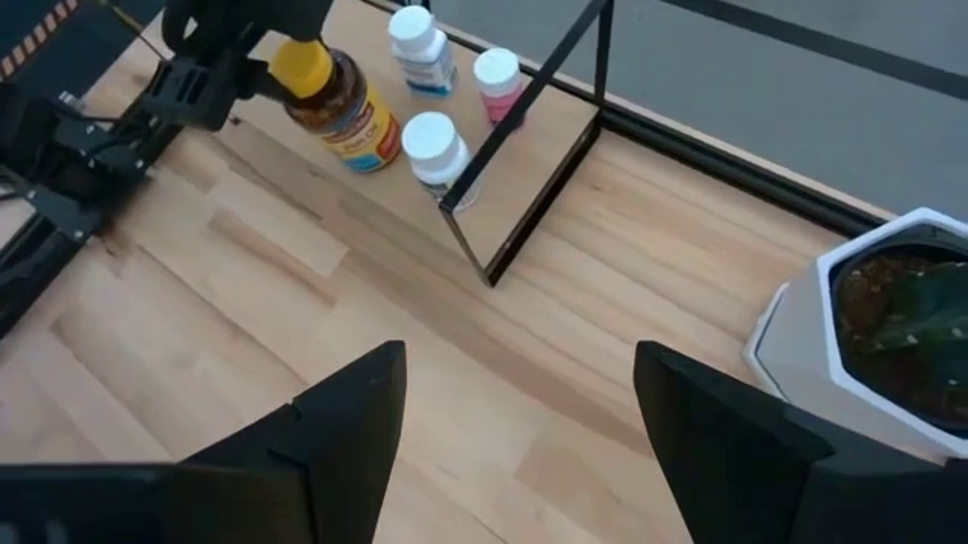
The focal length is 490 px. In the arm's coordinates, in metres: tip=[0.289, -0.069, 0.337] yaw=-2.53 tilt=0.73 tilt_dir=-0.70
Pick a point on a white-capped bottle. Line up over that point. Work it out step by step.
White-capped bottle: pixel (434, 145)
Going straight down, the gripper lands at: (580, 428)
Gap right in the picture ≈ -0.094 m
Gap up in the picture ≈ 0.206 m
Picture right, in the arm's axes = (cos(yaw), sin(yaw)) = (cos(-2.53), sin(-2.53)) = (-0.819, -0.574)
Picture up, in the arm's axes = (-sin(yaw), cos(yaw)) = (0.574, -0.819)
Move = gap right × picture right + gap up × picture up = -0.094 × (-0.819, -0.574) + 0.206 × (0.574, -0.819) = (0.195, -0.115) m
Target = tip + move = (0.289, -0.069) + (0.195, -0.115) = (0.484, -0.184) m
Length of the move = √(0.195² + (-0.115)²) = 0.226 m
Lined up before the move (within 0.02 m)? 0.226 ≥ 0.02, so no
